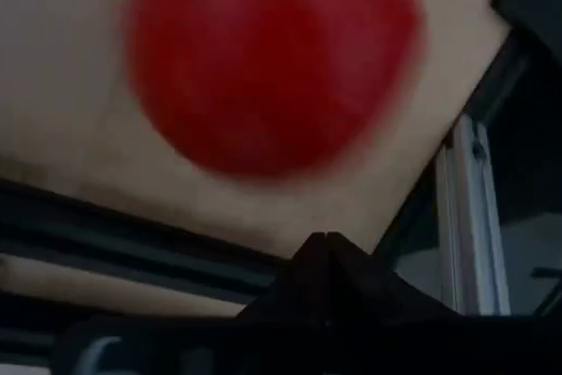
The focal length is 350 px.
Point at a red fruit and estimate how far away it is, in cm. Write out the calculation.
Pixel: (264, 70)
Opposite edges: (134, 85), (391, 85)
Apparent size = 391 - 134 = 257 px
Real size ≈ 12.5 cm
Depth = focal length · real size / apparent size = 350 · 12.5 / 257 = 17.0 cm
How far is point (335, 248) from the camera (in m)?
0.091
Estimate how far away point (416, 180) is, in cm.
21.2
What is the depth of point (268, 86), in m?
0.165
